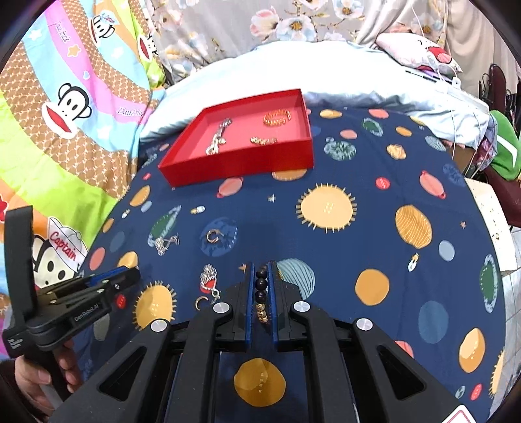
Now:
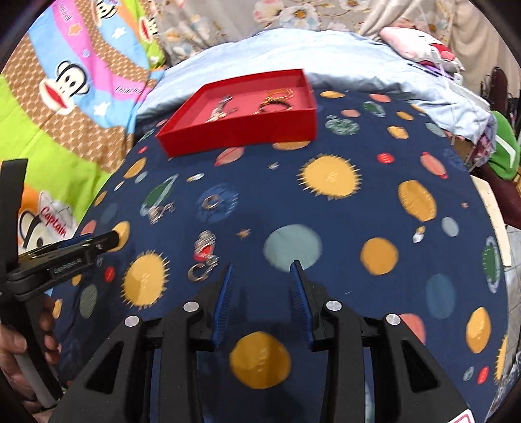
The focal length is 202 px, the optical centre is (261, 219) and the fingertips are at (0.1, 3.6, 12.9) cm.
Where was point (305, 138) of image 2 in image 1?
[303, 166]
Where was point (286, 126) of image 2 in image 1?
[283, 155]
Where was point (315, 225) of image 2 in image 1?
[311, 259]
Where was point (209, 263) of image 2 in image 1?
[213, 296]
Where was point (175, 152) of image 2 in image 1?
[177, 182]
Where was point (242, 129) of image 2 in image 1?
[241, 159]
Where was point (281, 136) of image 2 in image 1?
[280, 165]
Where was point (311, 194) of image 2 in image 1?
[309, 227]
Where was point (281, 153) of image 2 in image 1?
[279, 183]
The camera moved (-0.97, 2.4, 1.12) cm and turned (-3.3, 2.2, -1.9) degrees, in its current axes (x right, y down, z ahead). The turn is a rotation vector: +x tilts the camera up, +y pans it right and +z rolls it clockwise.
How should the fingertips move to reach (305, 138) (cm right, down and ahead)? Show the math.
Match in image 1: (303, 166)
Lens distortion: too large to triangulate
Depth by eye ≈ 25.4 cm
Right of the camera ≈ 6.0 cm
Down from the camera ≈ -10.9 cm
Offset = (right, down, depth) - fingertips = (6.0, -10.9, 25.4) - (0.1, 3.6, 12.9) = (5.9, -14.5, 12.5) cm
Between the fingers? no
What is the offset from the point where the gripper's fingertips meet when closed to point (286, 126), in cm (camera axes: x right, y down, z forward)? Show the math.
Match in image 1: (283, 155)
Lens distortion: too large to triangulate
Depth by eye ≈ 24.2 cm
Right of the camera ≈ 3.2 cm
Down from the camera ≈ -12.1 cm
Offset = (right, down, depth) - fingertips = (3.2, -12.1, 24.2) - (0.1, 3.6, 12.9) = (3.1, -15.7, 11.3) cm
Between the fingers? no
